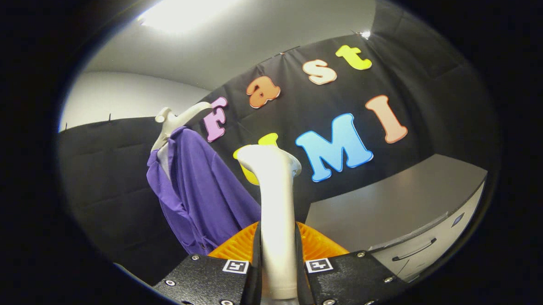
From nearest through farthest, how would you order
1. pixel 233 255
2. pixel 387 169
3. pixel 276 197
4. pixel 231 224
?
pixel 233 255, pixel 276 197, pixel 231 224, pixel 387 169

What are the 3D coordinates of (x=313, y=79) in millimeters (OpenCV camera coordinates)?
(247, -498, 778)

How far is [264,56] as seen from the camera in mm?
2475

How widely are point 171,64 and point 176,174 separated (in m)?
2.496

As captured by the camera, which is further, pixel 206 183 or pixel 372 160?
pixel 372 160

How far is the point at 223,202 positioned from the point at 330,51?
1089 millimetres

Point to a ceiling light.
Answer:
[193, 11]

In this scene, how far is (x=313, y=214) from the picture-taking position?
406mm

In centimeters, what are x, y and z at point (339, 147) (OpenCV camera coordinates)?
(34.9, -3.1, 72.1)

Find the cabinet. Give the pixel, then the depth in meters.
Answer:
(391, 211), 0.224 meters

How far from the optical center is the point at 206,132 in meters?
1.053

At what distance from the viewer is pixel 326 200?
0.464 m

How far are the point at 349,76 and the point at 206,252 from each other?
1.089 metres

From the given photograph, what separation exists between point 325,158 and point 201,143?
61.3cm

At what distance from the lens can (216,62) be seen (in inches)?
85.62

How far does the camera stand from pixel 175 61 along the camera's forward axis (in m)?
1.571

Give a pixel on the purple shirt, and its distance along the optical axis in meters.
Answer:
(198,193), 0.328 meters

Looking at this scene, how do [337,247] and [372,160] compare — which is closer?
[337,247]

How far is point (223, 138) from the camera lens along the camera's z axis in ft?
3.304

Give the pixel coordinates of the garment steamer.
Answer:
[277,207]

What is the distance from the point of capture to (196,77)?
2.367 metres
